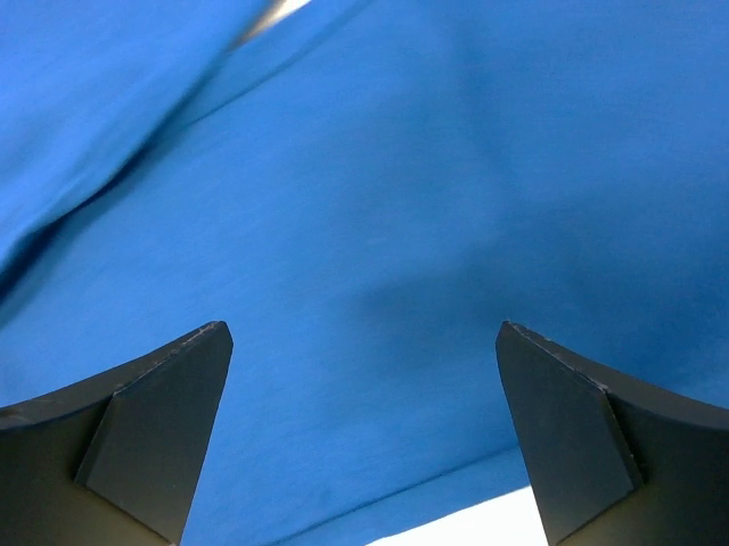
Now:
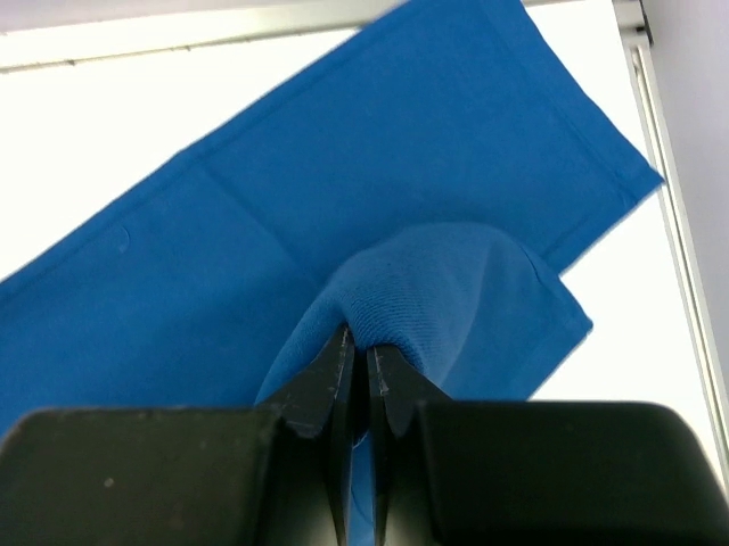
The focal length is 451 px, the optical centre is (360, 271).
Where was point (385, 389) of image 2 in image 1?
on the gripper
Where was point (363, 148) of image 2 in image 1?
out of view
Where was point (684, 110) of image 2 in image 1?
out of view
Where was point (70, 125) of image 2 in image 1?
out of view
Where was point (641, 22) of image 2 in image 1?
out of view
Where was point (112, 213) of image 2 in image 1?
out of view
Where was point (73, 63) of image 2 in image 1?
out of view
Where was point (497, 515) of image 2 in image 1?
on the gripper
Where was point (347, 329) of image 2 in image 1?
moved
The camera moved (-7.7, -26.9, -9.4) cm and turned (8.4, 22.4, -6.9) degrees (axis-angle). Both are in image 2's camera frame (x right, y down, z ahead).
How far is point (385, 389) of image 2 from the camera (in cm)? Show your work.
Match in image 1: it moves with the camera, so can't triangulate
Depth ~ 8.9 cm
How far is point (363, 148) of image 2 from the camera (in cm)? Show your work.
Match in image 1: out of view, so can't triangulate
Depth ~ 31.4 cm
